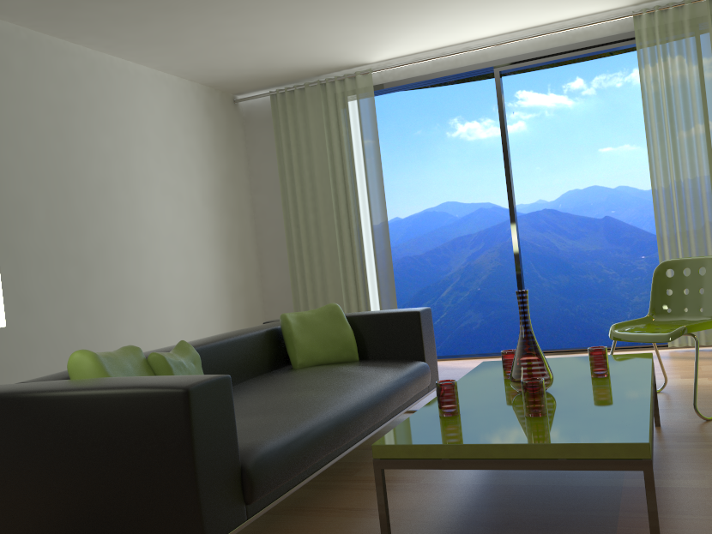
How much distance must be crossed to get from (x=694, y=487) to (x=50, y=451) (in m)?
2.19

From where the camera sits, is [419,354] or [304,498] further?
[419,354]

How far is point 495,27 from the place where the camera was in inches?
236

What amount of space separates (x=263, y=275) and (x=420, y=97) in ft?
21.0

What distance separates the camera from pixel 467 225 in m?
12.6

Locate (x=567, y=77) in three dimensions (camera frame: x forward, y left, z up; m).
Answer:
(12.15, -3.32, 2.98)

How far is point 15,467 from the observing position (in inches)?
93.1

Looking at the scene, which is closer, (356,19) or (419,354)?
(419,354)

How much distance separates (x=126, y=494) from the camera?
222cm

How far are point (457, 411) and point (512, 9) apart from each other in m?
3.82

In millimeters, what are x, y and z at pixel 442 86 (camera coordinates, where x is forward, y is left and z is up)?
(12608, -1413, 2976)

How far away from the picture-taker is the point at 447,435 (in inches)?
95.2

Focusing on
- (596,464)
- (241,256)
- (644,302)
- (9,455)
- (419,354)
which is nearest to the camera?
(596,464)

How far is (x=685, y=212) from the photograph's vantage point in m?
5.83

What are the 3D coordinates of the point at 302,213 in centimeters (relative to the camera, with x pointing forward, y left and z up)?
(695, 49, 49)

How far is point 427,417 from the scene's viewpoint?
2706 mm

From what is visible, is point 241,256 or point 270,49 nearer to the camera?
point 270,49

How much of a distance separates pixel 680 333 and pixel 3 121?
13.0 ft

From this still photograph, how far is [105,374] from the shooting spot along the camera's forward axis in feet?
8.60

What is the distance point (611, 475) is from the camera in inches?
117

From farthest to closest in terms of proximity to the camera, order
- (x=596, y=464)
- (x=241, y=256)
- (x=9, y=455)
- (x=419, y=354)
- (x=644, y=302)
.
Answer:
(x=644, y=302), (x=241, y=256), (x=419, y=354), (x=9, y=455), (x=596, y=464)

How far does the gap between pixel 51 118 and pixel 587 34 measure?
4.10 meters

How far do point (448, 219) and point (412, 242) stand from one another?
71 cm
